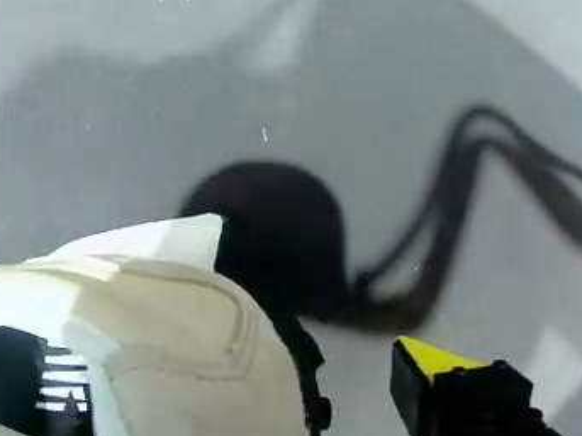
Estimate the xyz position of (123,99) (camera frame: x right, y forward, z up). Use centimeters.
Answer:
(-7.3, 13.8, 5.1)

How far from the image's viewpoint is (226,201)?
14.6cm

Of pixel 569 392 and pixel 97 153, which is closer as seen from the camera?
pixel 97 153

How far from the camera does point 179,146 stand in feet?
0.467

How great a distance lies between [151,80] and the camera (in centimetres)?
13.9

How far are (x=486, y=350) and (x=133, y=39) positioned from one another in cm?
23.5

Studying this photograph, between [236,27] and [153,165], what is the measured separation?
0.230 feet

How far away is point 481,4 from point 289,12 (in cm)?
11.3

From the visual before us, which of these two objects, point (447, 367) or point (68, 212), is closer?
point (447, 367)

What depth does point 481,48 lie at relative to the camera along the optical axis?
6.23 inches

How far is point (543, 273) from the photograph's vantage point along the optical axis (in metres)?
0.168

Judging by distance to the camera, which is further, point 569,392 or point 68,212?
point 569,392

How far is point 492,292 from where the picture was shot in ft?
0.537

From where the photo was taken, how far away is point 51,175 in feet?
0.443

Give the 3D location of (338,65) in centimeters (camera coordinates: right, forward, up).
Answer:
(2.1, 14.9, 6.8)

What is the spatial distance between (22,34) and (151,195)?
0.384ft

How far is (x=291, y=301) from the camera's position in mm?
151
